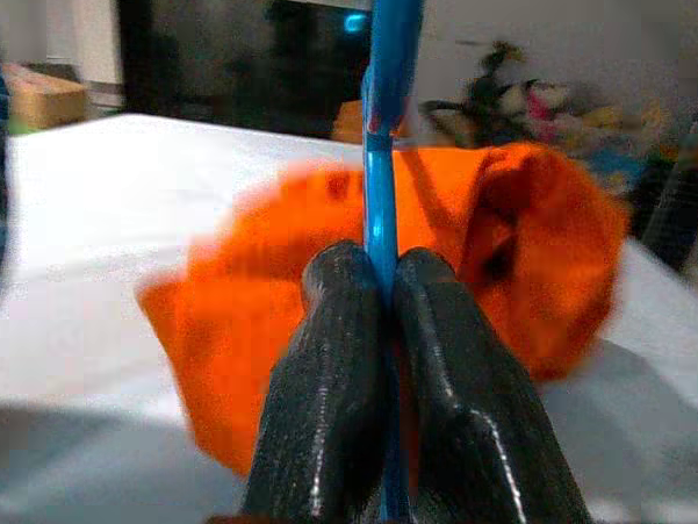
The spot at pixel (409, 8) and the spot at pixel (71, 414) differ in depth, and the closer of them is the spot at pixel (409, 8).
From the lens, the spot at pixel (509, 255) is about 0.22 meters away.
Compared with the spot at pixel (531, 263), the spot at pixel (682, 352) is farther from the lens by 0.14 meters.
Seen from the camera, the spot at pixel (22, 504) lies at a depth of 0.18 meters.
